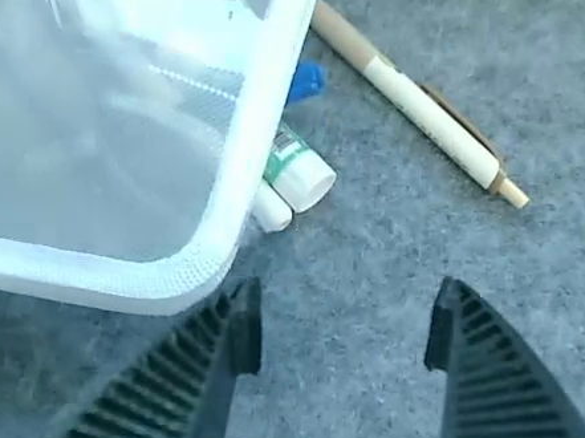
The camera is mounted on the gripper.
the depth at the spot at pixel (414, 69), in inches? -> Approximately 9.2 in.
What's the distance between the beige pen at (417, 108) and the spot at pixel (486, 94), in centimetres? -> Approximately 3.2 cm.
